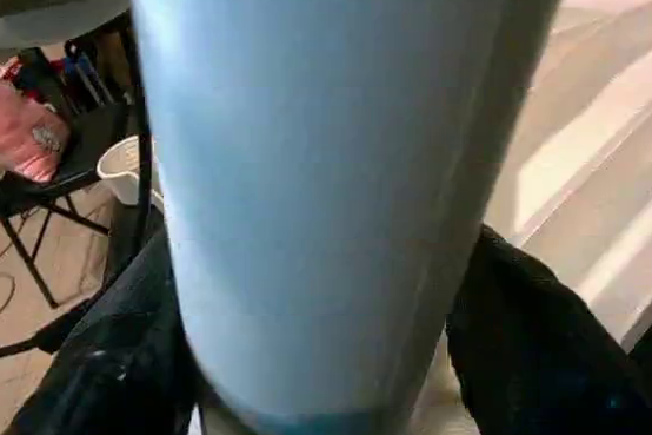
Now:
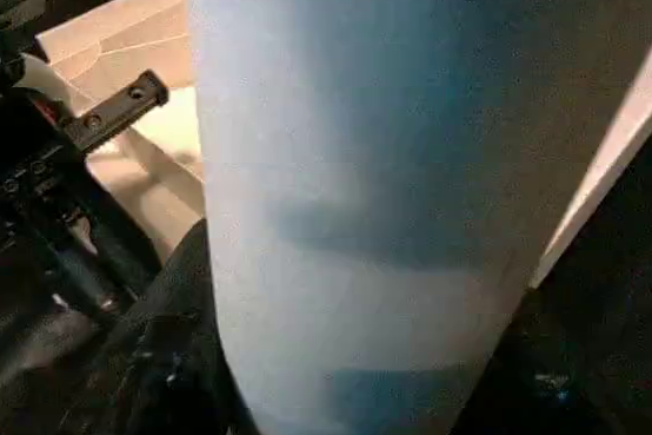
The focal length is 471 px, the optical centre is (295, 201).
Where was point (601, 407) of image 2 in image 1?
on the gripper
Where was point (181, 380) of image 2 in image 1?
on the gripper
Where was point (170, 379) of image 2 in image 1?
on the gripper
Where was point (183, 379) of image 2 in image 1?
on the gripper
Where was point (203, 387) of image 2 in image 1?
on the gripper
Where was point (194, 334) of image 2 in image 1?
on the gripper
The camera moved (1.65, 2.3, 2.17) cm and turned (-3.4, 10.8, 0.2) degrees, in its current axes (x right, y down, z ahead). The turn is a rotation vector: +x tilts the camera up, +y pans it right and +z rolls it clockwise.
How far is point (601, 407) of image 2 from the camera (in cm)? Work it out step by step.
Same point in image 1: it moves with the camera, so can't triangulate
Depth by eye ≈ 6.1 cm
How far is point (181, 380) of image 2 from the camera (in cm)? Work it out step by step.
Same point in image 1: it moves with the camera, so can't triangulate
Depth by eye ≈ 6.6 cm
